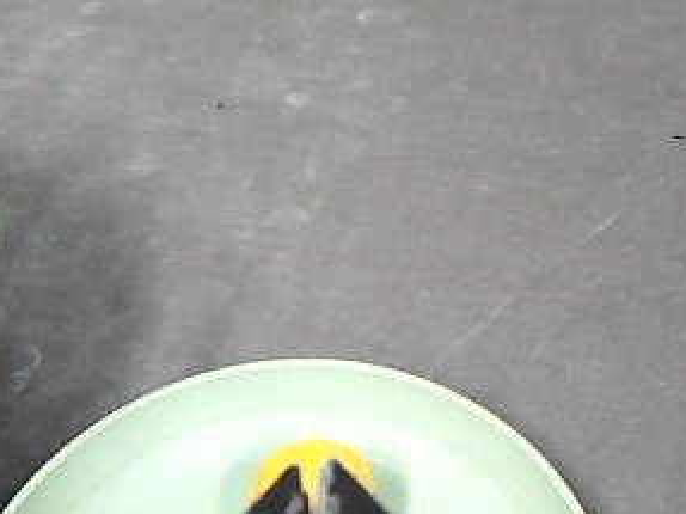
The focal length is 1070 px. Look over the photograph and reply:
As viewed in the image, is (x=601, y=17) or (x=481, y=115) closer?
(x=481, y=115)

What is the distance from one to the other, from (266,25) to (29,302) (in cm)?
23.2

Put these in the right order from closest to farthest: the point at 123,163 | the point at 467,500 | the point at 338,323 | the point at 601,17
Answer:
1. the point at 467,500
2. the point at 338,323
3. the point at 123,163
4. the point at 601,17

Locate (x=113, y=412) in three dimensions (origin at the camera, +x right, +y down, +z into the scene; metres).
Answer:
(-0.089, 0.061, 0.416)

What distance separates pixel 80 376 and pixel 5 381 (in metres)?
0.031

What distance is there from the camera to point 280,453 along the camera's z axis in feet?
1.150

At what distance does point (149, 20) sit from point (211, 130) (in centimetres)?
12.1

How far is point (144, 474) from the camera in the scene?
0.378m

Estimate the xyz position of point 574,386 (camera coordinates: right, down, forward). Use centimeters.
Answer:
(8.7, 4.9, 40.6)

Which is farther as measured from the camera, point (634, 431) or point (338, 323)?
point (338, 323)

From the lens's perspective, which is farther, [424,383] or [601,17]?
[601,17]

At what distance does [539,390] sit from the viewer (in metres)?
0.405

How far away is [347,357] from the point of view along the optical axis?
0.427 meters

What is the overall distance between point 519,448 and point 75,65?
36.6cm

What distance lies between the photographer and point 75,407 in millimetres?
420

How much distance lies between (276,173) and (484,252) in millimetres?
113

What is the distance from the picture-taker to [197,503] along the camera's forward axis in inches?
14.72

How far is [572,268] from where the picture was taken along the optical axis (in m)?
0.451

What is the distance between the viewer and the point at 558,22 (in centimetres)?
58.7

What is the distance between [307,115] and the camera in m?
0.548

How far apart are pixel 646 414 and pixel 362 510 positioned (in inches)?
11.85

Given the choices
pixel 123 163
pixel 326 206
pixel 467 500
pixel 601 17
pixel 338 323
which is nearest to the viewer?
pixel 467 500

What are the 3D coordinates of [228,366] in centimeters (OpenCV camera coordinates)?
(-4.6, 4.4, 42.8)
